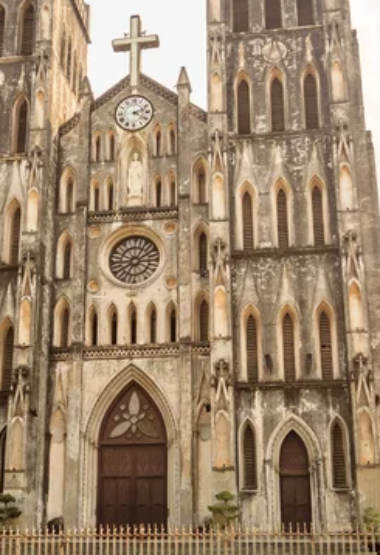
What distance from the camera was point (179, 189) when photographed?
90.8 feet

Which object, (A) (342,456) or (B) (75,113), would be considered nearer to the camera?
(A) (342,456)

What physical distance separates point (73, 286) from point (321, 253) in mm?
7838

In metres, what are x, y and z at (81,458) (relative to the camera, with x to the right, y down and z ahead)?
(-3.25, 5.42, 25.38)

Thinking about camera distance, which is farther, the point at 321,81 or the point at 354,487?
the point at 321,81

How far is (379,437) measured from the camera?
2449 cm

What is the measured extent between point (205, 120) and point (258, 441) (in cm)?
1100

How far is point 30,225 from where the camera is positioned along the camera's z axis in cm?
2700

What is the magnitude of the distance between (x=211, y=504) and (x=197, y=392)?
3379 millimetres

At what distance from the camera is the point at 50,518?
24978mm

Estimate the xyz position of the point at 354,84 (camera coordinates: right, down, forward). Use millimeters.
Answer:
(5365, -6313, 28460)

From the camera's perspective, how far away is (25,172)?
28.3 m

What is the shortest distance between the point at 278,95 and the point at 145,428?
467 inches

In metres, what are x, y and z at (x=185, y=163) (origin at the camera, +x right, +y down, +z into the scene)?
(-0.16, -3.72, 28.00)

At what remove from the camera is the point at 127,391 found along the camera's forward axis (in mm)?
26389

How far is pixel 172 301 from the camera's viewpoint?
87.7 feet

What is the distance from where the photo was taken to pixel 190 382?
2549 centimetres

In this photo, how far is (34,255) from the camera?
26549mm

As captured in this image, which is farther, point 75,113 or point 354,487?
point 75,113

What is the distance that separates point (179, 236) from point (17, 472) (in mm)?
8791

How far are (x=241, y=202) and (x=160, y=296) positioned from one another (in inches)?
155
